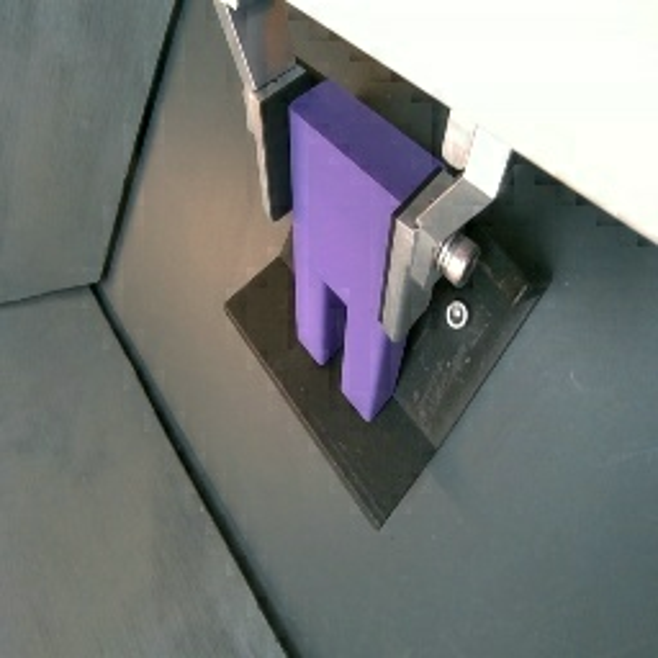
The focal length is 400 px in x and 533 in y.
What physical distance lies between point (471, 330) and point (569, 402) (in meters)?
0.04

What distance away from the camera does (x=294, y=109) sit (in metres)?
0.13

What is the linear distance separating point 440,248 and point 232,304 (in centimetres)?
14.3

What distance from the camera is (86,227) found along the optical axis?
13.14 inches

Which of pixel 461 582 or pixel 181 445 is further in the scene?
pixel 181 445

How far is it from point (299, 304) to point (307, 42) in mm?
117

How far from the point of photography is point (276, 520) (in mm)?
262

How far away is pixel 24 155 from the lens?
30.8 centimetres

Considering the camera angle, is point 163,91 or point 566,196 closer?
point 566,196

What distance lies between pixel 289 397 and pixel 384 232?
0.10 meters

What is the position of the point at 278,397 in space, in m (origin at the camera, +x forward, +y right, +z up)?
(0.254, -0.027, -0.032)

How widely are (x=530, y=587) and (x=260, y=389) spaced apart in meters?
0.17

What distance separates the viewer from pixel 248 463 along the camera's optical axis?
0.27 m

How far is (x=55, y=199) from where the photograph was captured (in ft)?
1.06

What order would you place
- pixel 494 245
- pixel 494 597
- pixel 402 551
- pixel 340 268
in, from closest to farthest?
1. pixel 494 245
2. pixel 340 268
3. pixel 494 597
4. pixel 402 551

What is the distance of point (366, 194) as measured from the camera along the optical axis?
0.12 m

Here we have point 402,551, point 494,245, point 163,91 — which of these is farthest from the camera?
point 163,91

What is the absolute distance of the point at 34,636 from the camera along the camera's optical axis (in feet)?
0.86

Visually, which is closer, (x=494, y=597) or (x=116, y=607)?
(x=494, y=597)

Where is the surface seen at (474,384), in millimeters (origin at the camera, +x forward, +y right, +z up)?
(180, 68, -19)

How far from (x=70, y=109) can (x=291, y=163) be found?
0.24 metres

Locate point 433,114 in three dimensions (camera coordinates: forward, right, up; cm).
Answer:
(18.8, 5.3, 7.6)

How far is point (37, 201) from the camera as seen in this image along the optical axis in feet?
1.06
